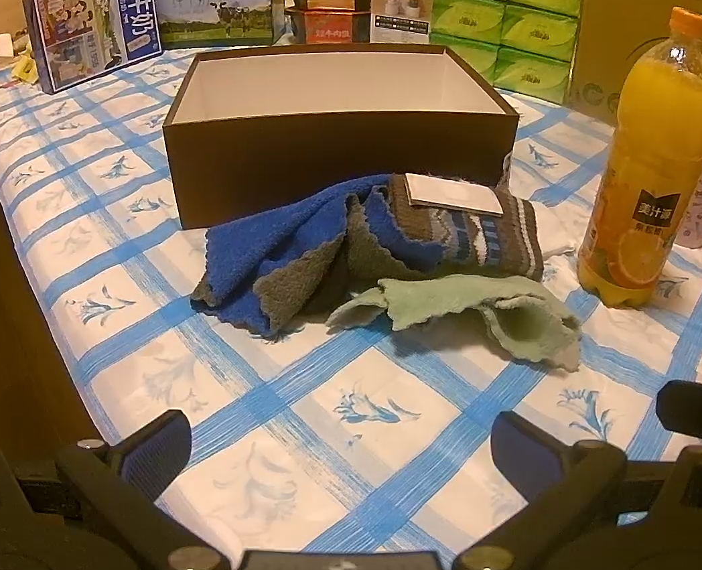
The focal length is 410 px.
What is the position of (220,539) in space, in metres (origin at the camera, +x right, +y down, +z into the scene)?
(-0.055, 0.105, 0.143)

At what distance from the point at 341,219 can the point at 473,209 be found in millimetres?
72

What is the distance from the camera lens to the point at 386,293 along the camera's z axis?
0.203 metres

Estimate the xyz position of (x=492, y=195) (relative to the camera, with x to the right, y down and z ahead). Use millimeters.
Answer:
(82, -53, 228)

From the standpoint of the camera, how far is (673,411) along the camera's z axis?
0.362 ft

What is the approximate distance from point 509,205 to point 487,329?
0.239ft

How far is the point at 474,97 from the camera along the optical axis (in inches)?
12.93

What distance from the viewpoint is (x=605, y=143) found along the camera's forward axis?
398 mm

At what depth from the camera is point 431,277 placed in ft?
0.688

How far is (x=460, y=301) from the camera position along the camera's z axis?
0.636 ft

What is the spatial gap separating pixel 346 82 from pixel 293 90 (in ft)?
0.173

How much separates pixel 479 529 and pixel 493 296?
0.360ft

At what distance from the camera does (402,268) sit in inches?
8.15

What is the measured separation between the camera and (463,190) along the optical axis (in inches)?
8.85

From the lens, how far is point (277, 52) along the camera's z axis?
34.8 centimetres

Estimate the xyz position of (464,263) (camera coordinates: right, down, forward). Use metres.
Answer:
(0.058, -0.011, 0.207)
